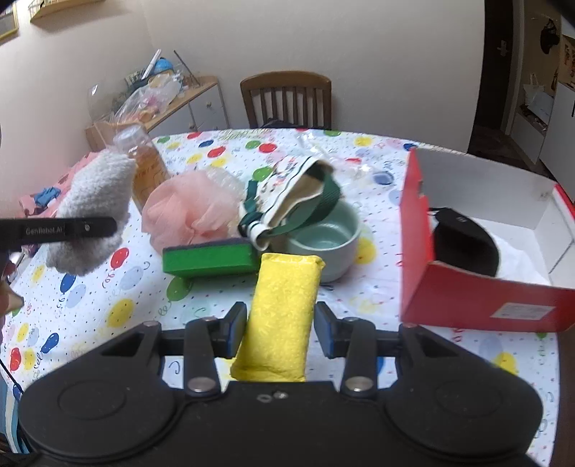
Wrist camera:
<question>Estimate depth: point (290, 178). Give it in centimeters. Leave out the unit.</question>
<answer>31.2</answer>
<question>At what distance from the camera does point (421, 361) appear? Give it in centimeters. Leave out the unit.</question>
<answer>6.4</answer>
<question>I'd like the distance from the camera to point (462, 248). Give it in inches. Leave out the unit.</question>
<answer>11.7</answer>
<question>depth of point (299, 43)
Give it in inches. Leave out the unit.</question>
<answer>36.8</answer>
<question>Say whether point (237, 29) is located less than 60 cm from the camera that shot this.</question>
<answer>No</answer>
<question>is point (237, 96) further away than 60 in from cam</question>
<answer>No</answer>
